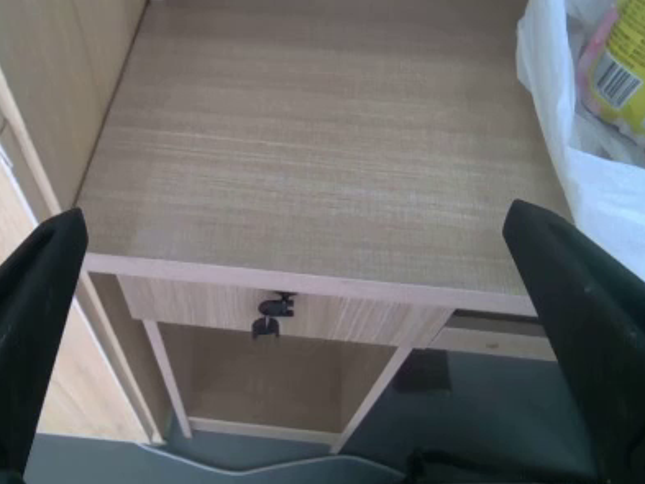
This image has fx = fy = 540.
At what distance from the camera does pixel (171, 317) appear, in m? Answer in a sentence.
Seen from the camera, pixel (171, 317) lies at a depth of 0.506 m.

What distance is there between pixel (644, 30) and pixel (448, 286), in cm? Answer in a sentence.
distance from pixel (644, 30) to pixel (448, 286) is roughly 28.0 cm

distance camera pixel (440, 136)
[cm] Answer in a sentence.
The distance between the lens and pixel (440, 136) is 50.6 cm.

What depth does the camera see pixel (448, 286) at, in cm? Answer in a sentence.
From the lens, pixel (448, 286) is about 41.5 cm away.

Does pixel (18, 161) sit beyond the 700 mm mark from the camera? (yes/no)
No.

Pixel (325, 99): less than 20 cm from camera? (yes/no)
No.

